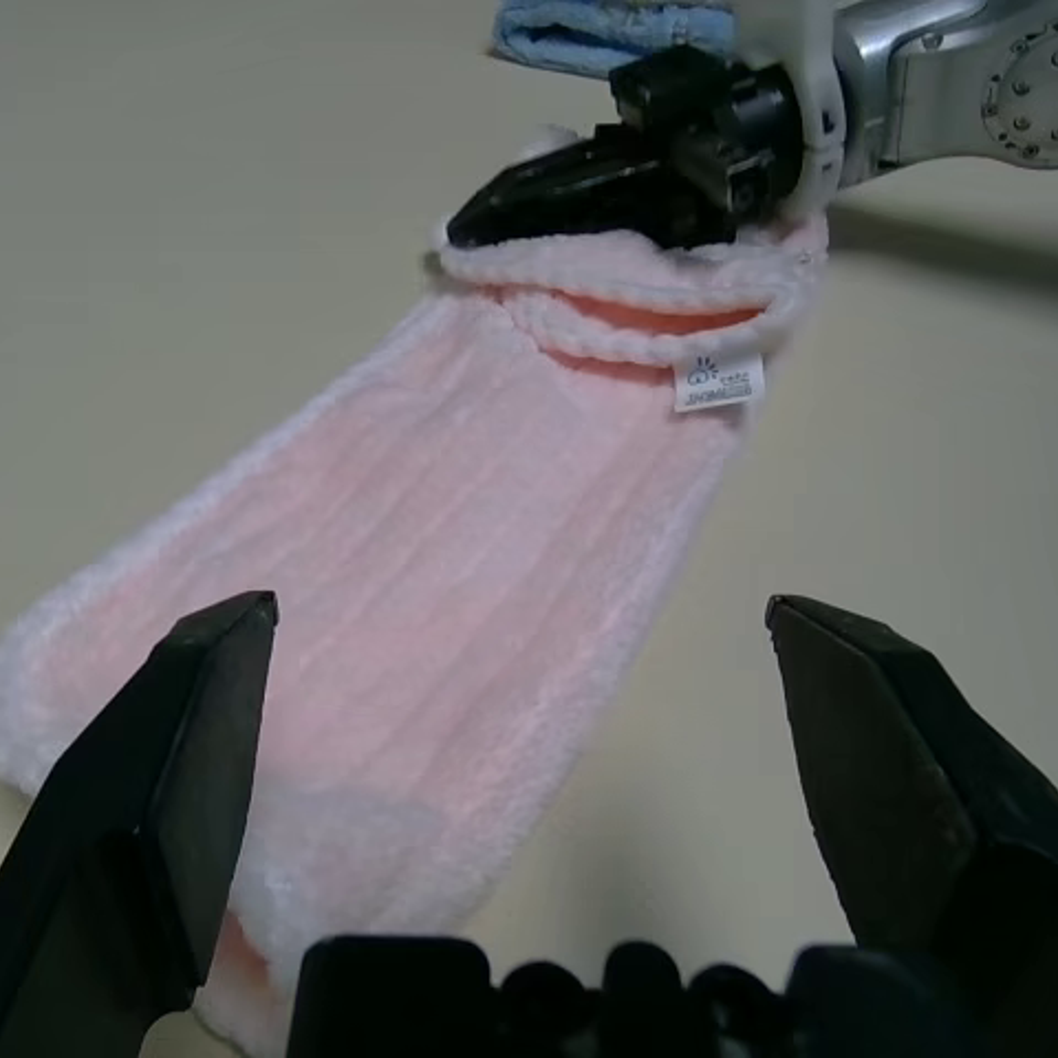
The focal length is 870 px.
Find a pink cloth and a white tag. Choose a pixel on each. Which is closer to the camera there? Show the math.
Pink cloth: pixel (468, 523), depth ≈ 23.4 cm
White tag: pixel (717, 380), depth ≈ 26.9 cm
Comparison: 23.4 < 26.9
Closer to the camera: pink cloth
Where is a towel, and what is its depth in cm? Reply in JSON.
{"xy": [585, 38], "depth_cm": 49.3}
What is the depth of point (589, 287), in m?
0.277
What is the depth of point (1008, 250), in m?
0.364
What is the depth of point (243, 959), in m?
0.162
